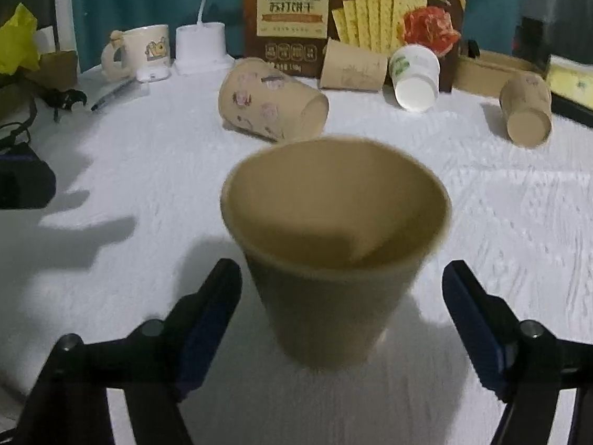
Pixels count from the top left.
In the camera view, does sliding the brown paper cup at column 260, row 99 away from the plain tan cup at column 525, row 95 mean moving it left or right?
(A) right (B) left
B
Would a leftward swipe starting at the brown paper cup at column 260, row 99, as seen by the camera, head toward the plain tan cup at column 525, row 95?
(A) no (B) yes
A
